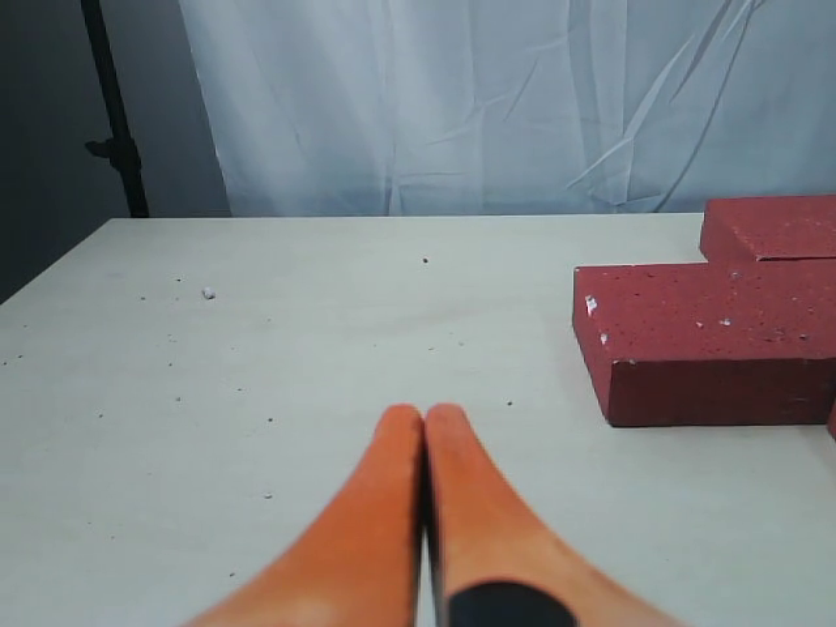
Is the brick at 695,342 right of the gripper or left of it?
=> right
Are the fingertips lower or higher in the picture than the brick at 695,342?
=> lower
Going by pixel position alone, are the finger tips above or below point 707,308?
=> below
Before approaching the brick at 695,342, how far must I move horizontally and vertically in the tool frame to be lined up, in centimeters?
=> right by 16.4, down by 9.5
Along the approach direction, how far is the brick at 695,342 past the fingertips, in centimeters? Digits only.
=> 24.7
